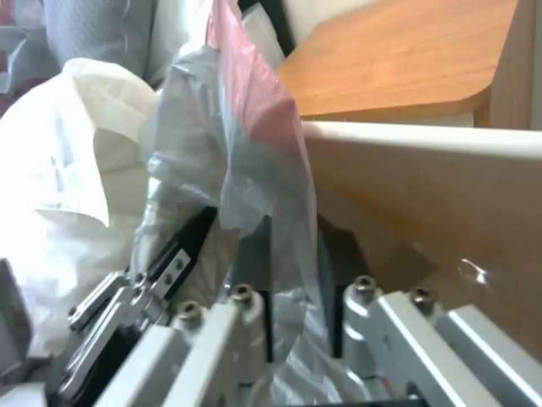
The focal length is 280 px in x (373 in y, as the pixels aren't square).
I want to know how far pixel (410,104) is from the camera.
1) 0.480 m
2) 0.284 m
2
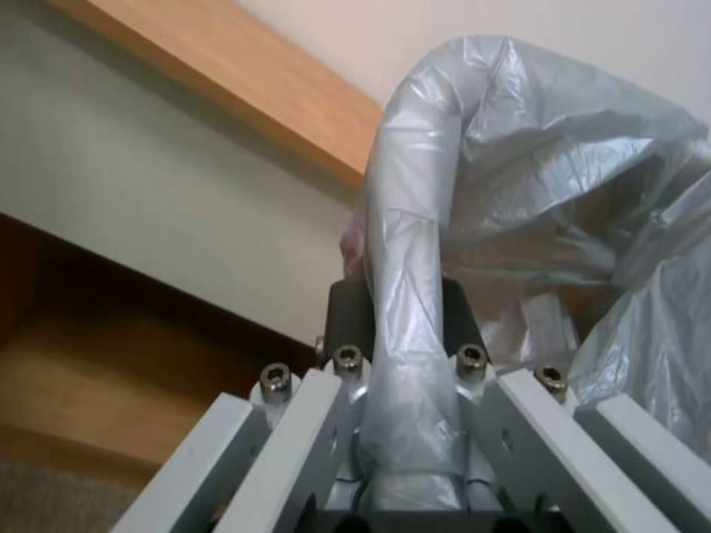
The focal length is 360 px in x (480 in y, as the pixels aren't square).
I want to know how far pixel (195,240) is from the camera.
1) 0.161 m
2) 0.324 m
2
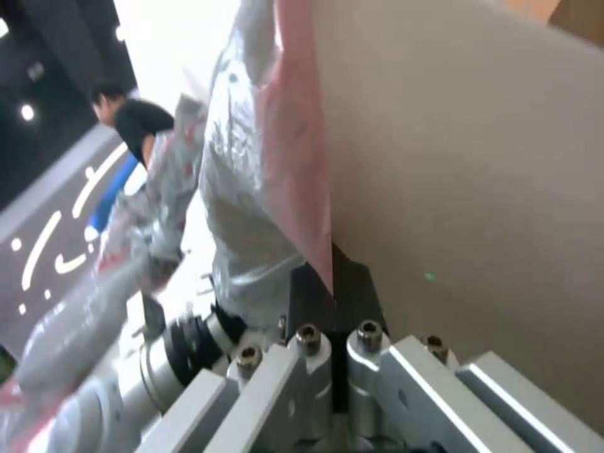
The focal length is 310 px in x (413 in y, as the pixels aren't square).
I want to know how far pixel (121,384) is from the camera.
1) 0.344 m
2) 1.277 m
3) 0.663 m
1
